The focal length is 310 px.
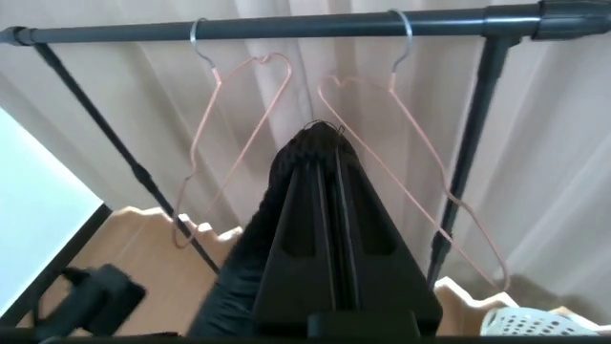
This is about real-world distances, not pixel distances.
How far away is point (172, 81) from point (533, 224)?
103.6 centimetres

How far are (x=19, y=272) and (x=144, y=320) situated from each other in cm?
69.5

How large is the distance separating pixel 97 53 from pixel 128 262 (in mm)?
1163

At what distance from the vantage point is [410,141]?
0.792 metres

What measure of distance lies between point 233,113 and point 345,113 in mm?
317

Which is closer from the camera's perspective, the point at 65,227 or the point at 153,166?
the point at 153,166

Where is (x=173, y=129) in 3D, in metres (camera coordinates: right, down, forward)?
(-0.466, -0.148, 1.104)

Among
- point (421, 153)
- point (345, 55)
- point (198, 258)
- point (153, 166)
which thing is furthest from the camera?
point (198, 258)

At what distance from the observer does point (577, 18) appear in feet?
0.795

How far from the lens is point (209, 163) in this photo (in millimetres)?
1124

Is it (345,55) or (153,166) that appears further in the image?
(153,166)

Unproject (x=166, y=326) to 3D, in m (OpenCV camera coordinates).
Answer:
(-0.614, 0.691, 1.374)

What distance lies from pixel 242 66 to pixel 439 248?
584 mm

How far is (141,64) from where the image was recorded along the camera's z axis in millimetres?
898

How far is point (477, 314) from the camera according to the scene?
47.63 inches

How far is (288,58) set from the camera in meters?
0.659

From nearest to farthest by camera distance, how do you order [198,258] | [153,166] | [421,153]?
[421,153] < [153,166] < [198,258]

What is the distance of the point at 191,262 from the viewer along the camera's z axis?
62.35 inches

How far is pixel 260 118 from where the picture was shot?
860 millimetres

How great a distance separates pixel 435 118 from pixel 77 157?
5.215 feet

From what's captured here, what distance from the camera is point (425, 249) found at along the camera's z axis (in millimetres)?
1053

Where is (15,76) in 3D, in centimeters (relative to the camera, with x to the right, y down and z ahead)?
(-105.2, -34.2, 112.5)
